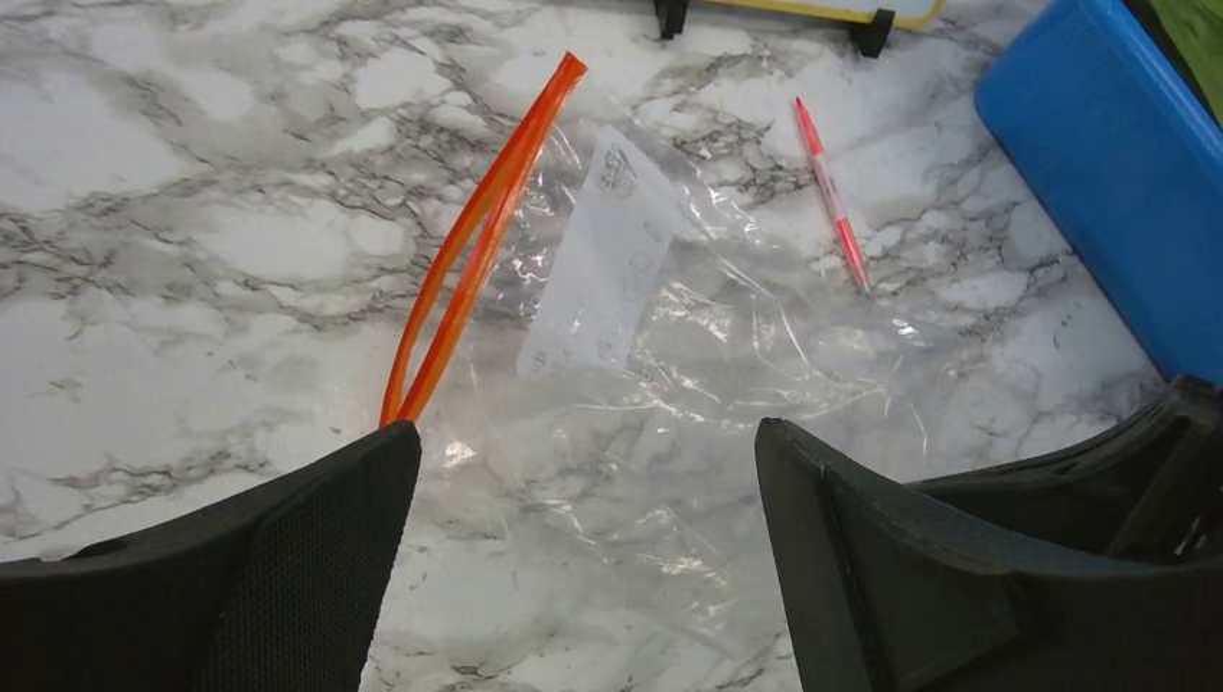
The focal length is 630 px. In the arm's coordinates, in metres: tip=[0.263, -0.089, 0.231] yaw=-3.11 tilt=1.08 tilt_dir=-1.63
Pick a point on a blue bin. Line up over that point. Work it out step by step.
Blue bin: at (1106, 130)
Going straight down, the gripper lands at: (531, 459)
Offset right in the image ~ 0.341 m
Offset up in the image ~ 0.199 m
Image right, in the arm's axes = (cos(yaw), sin(yaw)) = (cos(-3.11), sin(-3.11)) = (-1.000, -0.032)
Image up, in the arm's axes = (-sin(yaw), cos(yaw)) = (0.032, -1.000)
Move = offset right * image right + offset up * image up = 0.341 * (-1.000, -0.032) + 0.199 * (0.032, -1.000) = (-0.335, -0.210) m
Goal = tip + move = (0.263, -0.089) + (-0.335, -0.210) = (-0.072, -0.299) m
Length of the move = sqrt((-0.335)**2 + (-0.210)**2) = 0.395 m
Lined up before moving (within 0.02 m)? 0.395 >= 0.02, so no
